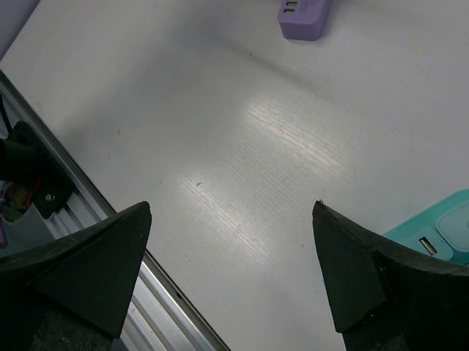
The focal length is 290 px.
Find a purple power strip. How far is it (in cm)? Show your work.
Location: (302, 17)
Edges: (278, 20), (326, 20)
Size in pixels = 326 − 278 = 48 px
True size ≈ 5.4 cm
Distance from the camera = focal length × true size ÷ size in pixels = 290 × 5.4 ÷ 48 = 32.6 cm
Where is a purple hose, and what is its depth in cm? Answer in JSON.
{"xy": [4, 243], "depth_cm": 46.6}
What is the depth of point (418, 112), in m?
0.283
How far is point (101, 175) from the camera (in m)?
0.425
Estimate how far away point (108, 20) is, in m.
0.491
